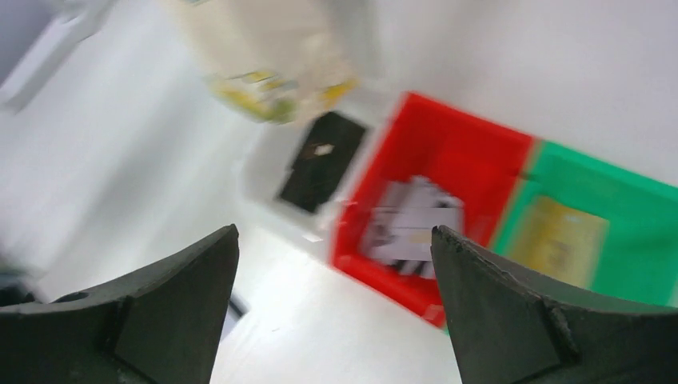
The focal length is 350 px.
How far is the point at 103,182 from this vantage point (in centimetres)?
47.6

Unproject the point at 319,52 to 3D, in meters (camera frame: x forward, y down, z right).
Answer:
(0.238, -0.097, -0.012)

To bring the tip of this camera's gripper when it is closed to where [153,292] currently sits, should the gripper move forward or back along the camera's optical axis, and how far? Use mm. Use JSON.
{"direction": "back", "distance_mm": 68}

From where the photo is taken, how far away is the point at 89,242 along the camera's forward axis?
458mm

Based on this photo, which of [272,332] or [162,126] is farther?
[162,126]

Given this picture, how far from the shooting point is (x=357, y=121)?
0.404 metres

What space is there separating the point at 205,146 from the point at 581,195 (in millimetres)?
421

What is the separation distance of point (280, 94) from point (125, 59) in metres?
0.413

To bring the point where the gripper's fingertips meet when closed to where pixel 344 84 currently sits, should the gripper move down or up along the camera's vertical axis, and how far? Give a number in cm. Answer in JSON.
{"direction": "up", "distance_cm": 10.3}

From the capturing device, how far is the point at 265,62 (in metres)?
0.219

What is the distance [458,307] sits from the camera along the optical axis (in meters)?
0.117

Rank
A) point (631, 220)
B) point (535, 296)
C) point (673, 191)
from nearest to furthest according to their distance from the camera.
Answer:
point (535, 296) < point (673, 191) < point (631, 220)

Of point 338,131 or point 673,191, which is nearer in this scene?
point 673,191

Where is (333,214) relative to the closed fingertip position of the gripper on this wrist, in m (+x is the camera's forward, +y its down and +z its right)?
(0.235, 0.006, -0.003)

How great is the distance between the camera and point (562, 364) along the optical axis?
2.50 inches

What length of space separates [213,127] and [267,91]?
24.0cm

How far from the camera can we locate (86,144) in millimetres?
500

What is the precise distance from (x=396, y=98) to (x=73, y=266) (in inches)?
18.53

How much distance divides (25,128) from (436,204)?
0.631 meters

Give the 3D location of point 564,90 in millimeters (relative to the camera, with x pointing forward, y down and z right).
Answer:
(361, -109, 240)

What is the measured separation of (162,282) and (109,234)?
17.70 inches

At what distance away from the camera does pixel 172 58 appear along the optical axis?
0.500 metres

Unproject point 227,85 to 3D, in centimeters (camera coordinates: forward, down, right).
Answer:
(23.7, -7.4, -7.5)

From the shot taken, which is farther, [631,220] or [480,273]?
[631,220]

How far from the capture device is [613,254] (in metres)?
0.309

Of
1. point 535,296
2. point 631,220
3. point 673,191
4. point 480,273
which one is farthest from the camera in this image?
point 631,220

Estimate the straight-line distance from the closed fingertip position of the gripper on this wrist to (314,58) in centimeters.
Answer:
14.3
